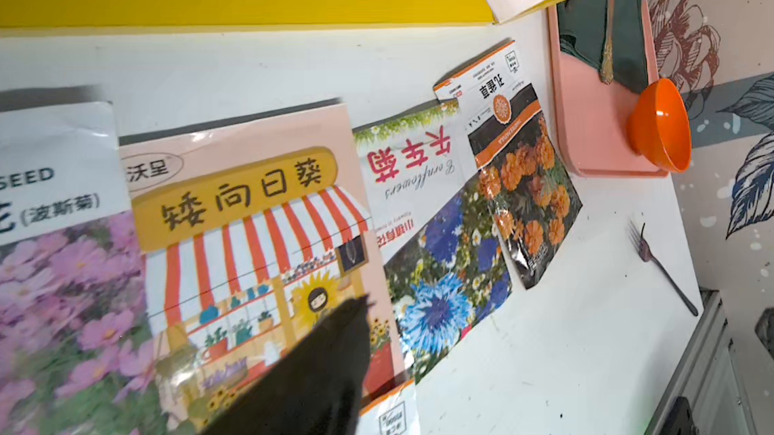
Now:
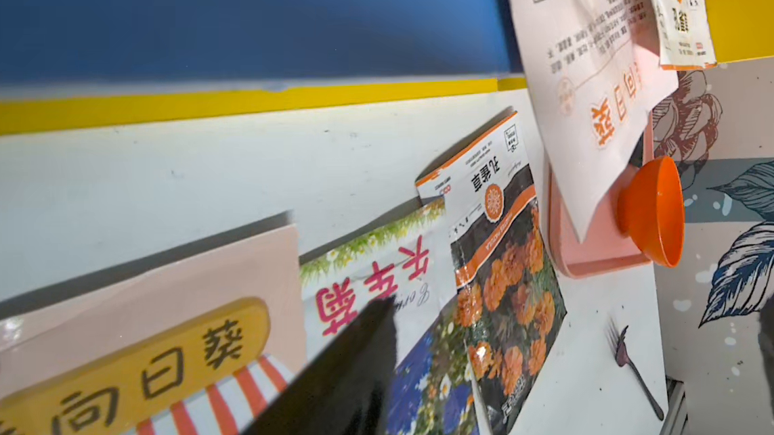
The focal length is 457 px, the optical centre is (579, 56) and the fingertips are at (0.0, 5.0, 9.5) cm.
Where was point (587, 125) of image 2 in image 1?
out of view
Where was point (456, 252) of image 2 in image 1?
[472, 141]
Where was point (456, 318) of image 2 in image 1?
[479, 189]
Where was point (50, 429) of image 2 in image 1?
[215, 202]
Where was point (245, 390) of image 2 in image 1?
[327, 204]
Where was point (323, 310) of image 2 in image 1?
[373, 165]
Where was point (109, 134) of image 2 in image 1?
[218, 37]
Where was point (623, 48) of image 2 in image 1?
out of view
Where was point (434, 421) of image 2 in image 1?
[470, 259]
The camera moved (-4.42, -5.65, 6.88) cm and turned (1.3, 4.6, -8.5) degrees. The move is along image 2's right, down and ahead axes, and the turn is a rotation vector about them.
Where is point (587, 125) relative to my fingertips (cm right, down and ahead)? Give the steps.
Same point in image 1: out of view, so can't triangulate
Estimated depth ≈ 12.6 cm
Right of the camera = (x - centre x) · depth / focal length = (587 - 579) · 12.6 / 457 = 0.2 cm
Down from the camera = (y - centre y) · depth / focal length = (125 - 56) · 12.6 / 457 = 1.9 cm
From the fingertips = (right, down, depth) - fingertips = (0.2, 1.9, 12.6) - (0.0, 5.0, 9.5) = (0.2, -3.1, 3.1) cm
If I closed now, would that point be between the fingertips? no
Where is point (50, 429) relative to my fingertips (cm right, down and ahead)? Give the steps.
Same point in image 1: (215, 202)
Lens distortion: small
Without the rotation = (215, 202) rotated by (-1.3, -4.6, 8.5) degrees = (128, 162)
Shift in y = 162 - 429 = -267 px
Pixels from centre = 162 - 56 = 106 px
Depth = (focal length · move down - pixels from centre · move ahead) / shift = (457 · (-5.65) - 106 · 6.88) / (-267) = (-2582.05 - 729.28) / (-267) = -3311.33 / (-267) = 12.4 cm
Right of the camera ≈ -14.4 cm
Down from the camera ≈ 9.5 cm
From the fingertips = (right, down, depth) - fingertips = (-14.4, 9.5, 12.4) - (0.0, 5.0, 9.5) = (-14.4, 4.5, 2.9) cm
If I closed now, would that point be between the fingertips? no
